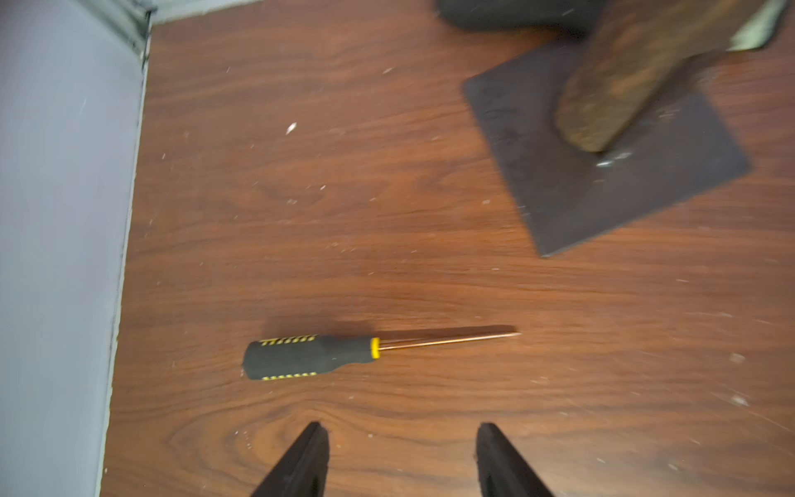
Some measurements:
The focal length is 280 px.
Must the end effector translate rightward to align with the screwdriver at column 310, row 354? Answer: no
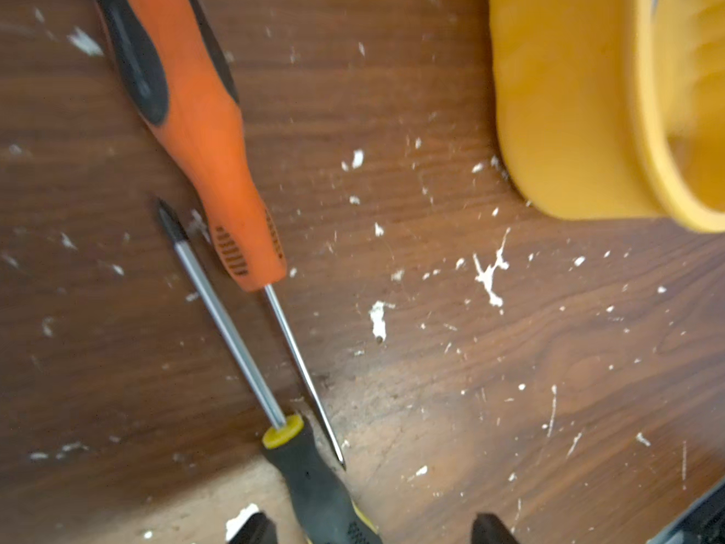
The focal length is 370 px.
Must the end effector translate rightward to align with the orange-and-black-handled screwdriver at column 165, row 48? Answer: no
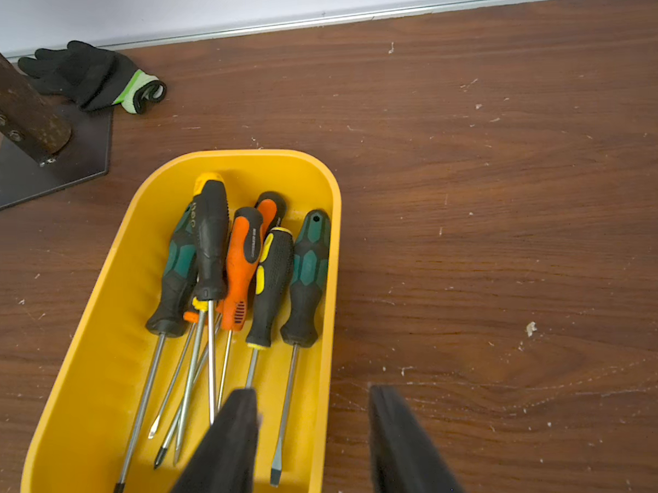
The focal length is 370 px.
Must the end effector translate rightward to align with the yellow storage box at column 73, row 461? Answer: no
